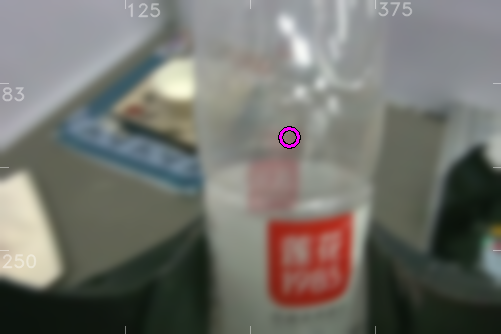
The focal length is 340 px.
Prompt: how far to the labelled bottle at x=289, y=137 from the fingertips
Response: ~7 centimetres.

